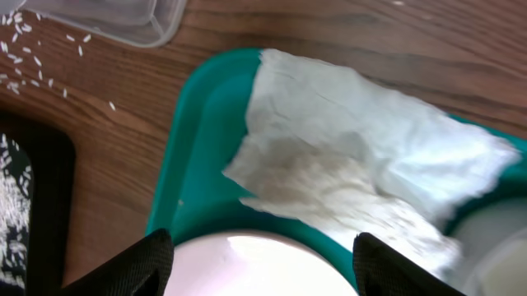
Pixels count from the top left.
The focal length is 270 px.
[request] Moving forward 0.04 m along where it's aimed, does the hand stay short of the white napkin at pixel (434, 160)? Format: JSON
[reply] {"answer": true}
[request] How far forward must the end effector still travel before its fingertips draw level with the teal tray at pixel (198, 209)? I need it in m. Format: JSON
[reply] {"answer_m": 0.095}
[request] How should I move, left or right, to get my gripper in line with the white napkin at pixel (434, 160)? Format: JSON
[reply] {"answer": "right"}
